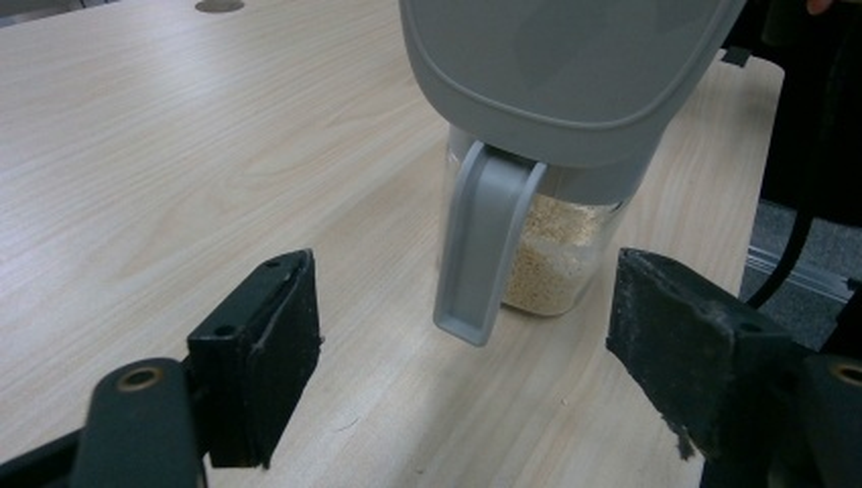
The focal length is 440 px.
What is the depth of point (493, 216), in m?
0.13
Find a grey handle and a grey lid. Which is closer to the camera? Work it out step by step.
Grey handle: pixel (499, 177), depth ≈ 12.9 cm
Grey lid: pixel (562, 76), depth ≈ 10.7 cm
Depths: 10.7 < 12.9
Closer to the camera: grey lid
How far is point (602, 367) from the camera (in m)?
0.18
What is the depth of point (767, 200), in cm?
114.6
